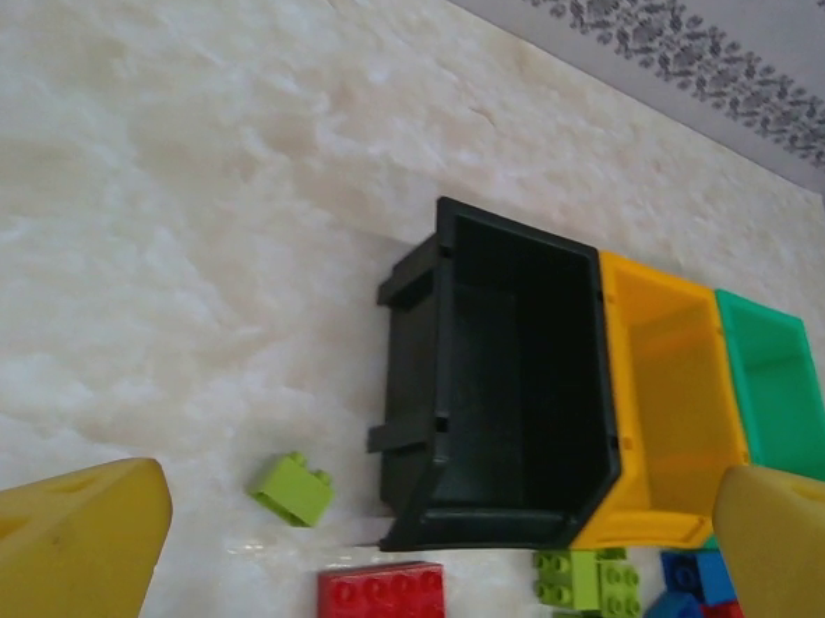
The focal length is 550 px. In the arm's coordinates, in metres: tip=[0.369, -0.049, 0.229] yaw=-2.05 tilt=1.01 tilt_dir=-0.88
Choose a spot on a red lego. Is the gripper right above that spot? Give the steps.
Red lego: at (405, 592)
Where the gripper would land: (198, 524)
Offset right in the image ≈ 0.100 m
Offset up in the image ≈ -0.029 m
Image right, in the arm's axes = (cos(yaw), sin(yaw)) = (cos(-2.05), sin(-2.05)) = (-0.461, -0.887)
Image up, in the arm's axes = (-sin(yaw), cos(yaw)) = (0.887, -0.461)
Move = offset right × image right + offset up × image up = 0.100 × (-0.461, -0.887) + (-0.029) × (0.887, -0.461) = (-0.072, -0.075) m
New position = tip + move = (0.369, -0.049) + (-0.072, -0.075) = (0.297, -0.124) m
Length of the move = √((-0.072)² + (-0.075)²) = 0.104 m
Lined up (within 0.02 m)? 0.104 ≥ 0.02, so no
